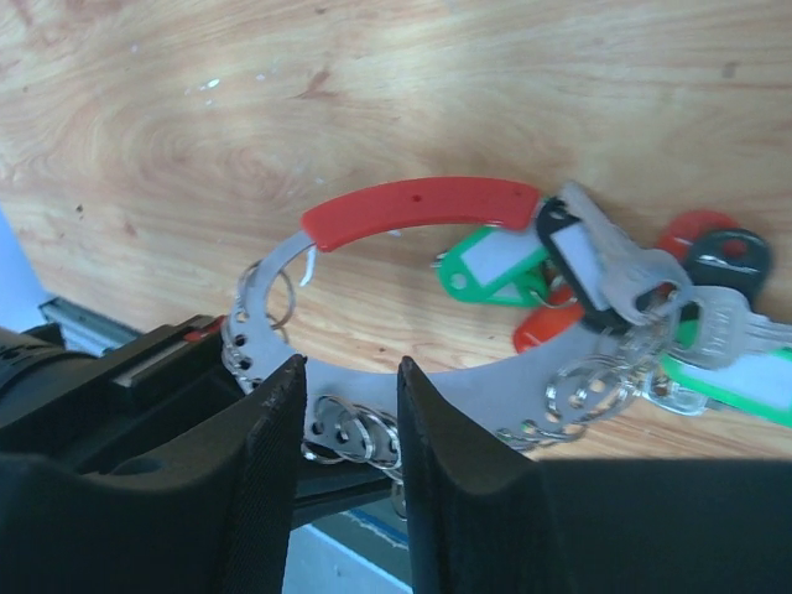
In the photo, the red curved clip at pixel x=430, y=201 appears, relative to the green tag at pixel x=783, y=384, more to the left.
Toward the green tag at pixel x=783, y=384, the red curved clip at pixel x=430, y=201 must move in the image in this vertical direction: down.
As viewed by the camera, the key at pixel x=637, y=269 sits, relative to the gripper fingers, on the right.
